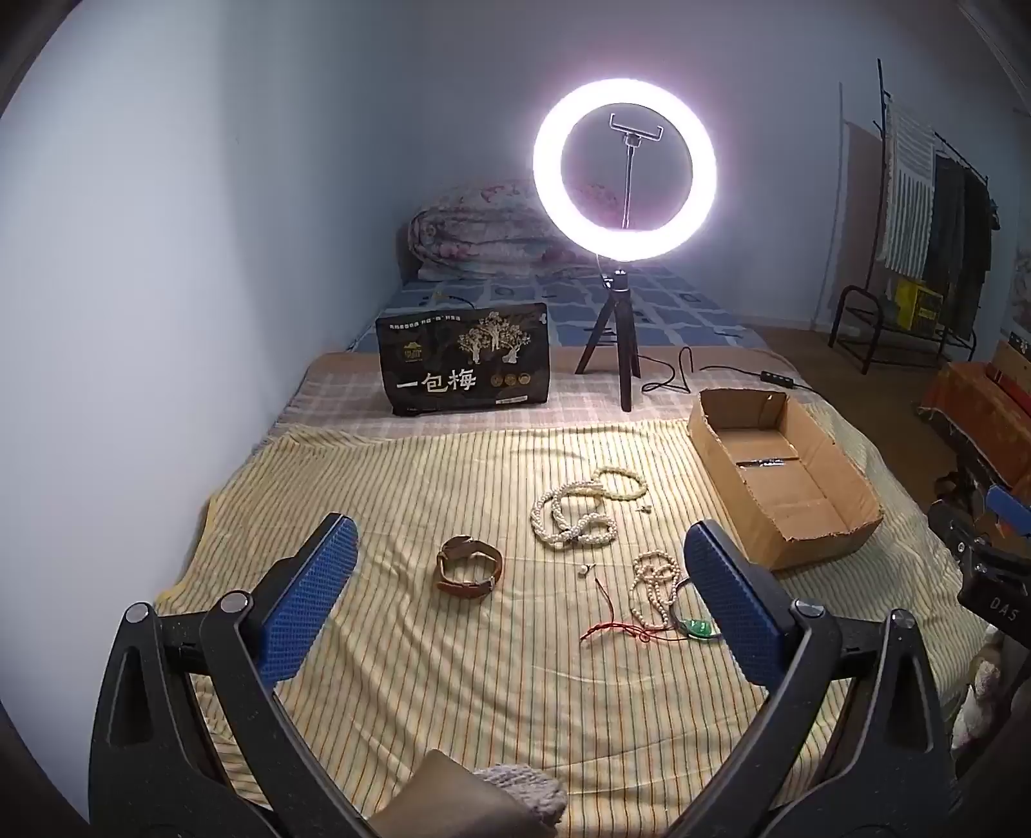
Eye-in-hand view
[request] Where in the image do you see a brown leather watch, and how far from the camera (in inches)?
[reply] 468,567, 13.6 inches
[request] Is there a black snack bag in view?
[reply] yes
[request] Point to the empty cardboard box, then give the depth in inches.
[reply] 783,476, 16.6 inches
